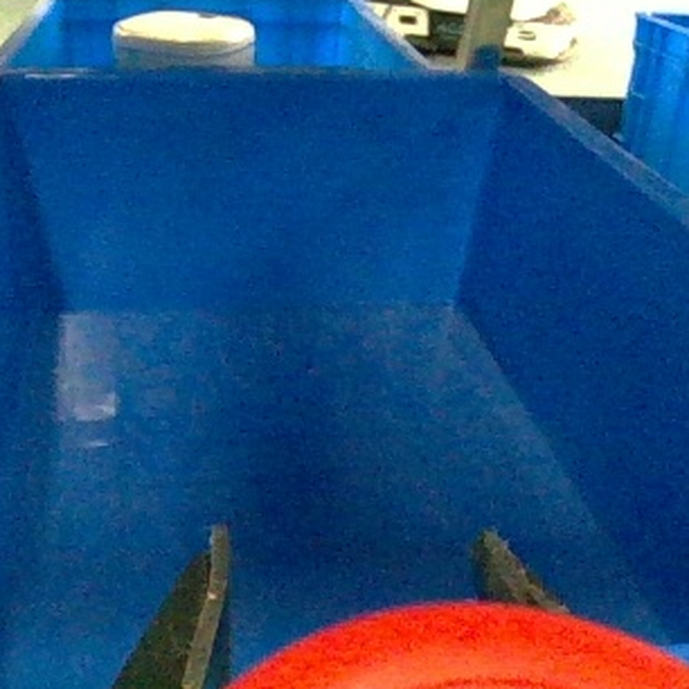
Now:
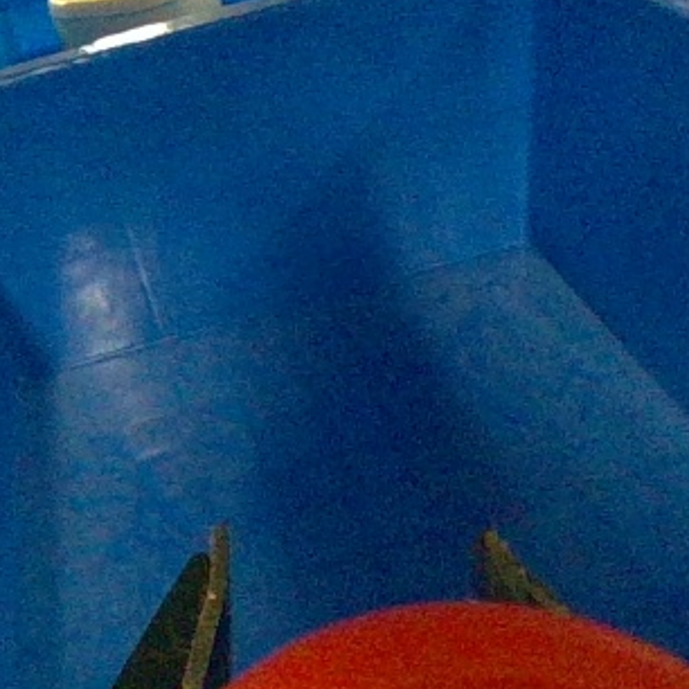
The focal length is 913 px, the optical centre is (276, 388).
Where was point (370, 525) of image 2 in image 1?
[294, 466]
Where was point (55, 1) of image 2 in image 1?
[118, 31]
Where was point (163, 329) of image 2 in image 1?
[161, 298]
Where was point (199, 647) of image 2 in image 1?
on the gripper
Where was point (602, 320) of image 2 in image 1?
[496, 365]
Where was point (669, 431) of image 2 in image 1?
[526, 446]
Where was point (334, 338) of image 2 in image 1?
[292, 337]
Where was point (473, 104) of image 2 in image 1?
[435, 185]
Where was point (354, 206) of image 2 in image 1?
[330, 240]
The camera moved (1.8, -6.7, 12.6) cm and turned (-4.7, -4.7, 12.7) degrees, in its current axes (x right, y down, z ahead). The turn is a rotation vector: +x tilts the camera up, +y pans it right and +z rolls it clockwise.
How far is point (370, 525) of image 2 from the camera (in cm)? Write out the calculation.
In image 1: (294, 466)
Lens distortion: small
Corrected for the turn = (294, 466) rotated by (4.7, 4.7, -12.7) degrees = (377, 378)
Disparity in y = 378 - 525 = -147 px
Pixels from centre = 378 - 388 = -10 px
Depth = (focal length * move down - pixels from centre * move ahead) / disparity = (913 * (-6.7) - (-10) * 12.6) / (-147) = (-6117.1 - (-126)) / (-147) = -5991.1 / (-147) = 40.8 cm
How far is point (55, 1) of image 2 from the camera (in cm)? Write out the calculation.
In image 1: (118, 31)
Lens distortion: small
Corrected for the turn = (118, 31) rotated by (4.7, 4.7, -12.7) degrees = (105, -15)
Disparity in x = 105 - 55 = 50 px
Pixels from centre = 105 - 276 = -171 px
Depth = (focal length * move right - pixels from centre * move ahead) / disparity = (913 * 1.8 - (-171) * 12.6) / 50 = (1643.4 - (-2154.6)) / 50 = 3798 / 50 = 76.0 cm
